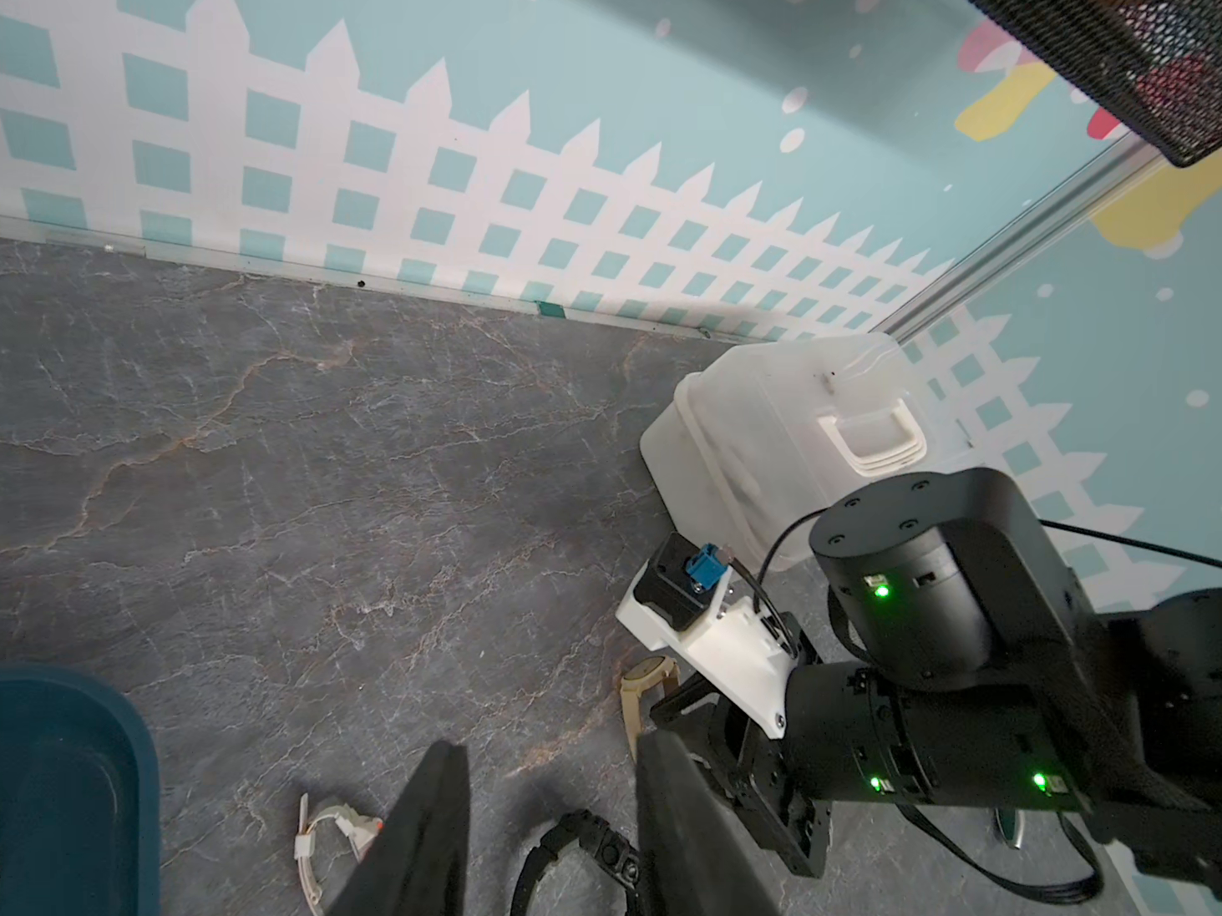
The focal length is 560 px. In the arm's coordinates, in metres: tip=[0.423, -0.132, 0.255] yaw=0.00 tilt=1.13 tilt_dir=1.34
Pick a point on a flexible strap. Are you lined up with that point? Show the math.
Flexible strap: at (578, 827)
Going straight down, the gripper lands at: (328, 838)
Gap right in the image ~ 0.124 m
Gap up in the image ~ 0.005 m
Image right, in the arm's axes = (cos(yaw), sin(yaw)) = (cos(0.00), sin(0.00)) = (1.000, 0.000)
Image up, in the arm's axes = (-sin(yaw), cos(yaw)) = (0.000, 1.000)
Move = gap right * image right + gap up * image up = 0.124 * (1.000, 0.000) + 0.005 * (0.000, 1.000) = (0.124, 0.005) m
New position = tip + move = (0.423, -0.132) + (0.124, 0.005) = (0.547, -0.127) m
Distance to move = sqrt(0.124**2 + 0.005**2) = 0.124 m
Lined up (within 0.02 m)? 0.124 >= 0.02, so no
